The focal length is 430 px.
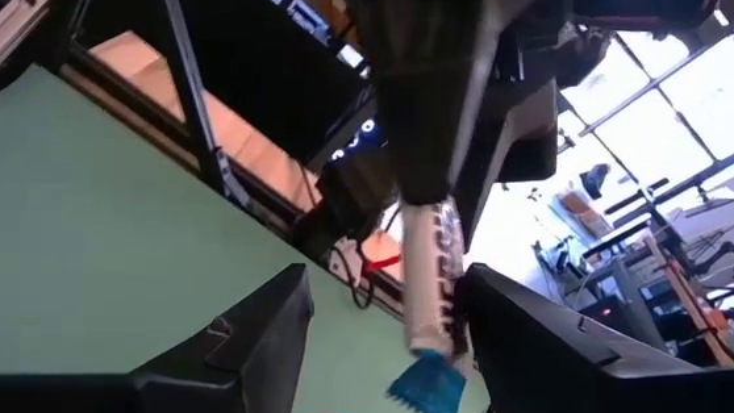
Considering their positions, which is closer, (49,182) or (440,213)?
(440,213)

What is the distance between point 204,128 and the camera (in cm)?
47.8

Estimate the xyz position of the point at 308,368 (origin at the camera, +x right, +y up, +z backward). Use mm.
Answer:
(-64, -177, -463)

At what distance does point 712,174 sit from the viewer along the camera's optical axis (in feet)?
12.744

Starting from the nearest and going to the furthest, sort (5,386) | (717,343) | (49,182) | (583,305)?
1. (5,386)
2. (49,182)
3. (717,343)
4. (583,305)

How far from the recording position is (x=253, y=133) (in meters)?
0.628

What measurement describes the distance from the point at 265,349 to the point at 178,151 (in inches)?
19.18

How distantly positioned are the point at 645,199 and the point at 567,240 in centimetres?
80.2

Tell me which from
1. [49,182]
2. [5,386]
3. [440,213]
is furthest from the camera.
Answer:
[49,182]

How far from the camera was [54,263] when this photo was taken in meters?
0.348

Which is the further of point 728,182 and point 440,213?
point 728,182

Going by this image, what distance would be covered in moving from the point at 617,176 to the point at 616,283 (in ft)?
4.381

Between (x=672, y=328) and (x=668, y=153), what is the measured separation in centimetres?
181.2

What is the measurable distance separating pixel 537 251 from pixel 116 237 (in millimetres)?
4100

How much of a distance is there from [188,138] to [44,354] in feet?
0.939

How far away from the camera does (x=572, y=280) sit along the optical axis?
3967 millimetres

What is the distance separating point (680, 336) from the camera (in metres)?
3.034

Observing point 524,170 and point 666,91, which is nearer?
point 524,170

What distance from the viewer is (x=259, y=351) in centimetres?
6.4

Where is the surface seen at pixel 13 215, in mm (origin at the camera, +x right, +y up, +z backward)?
(-297, -7, -348)

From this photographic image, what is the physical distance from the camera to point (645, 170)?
4233 mm

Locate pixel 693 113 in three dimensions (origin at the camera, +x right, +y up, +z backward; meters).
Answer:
(3.030, 0.859, -4.027)

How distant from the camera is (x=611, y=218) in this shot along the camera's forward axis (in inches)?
172.03
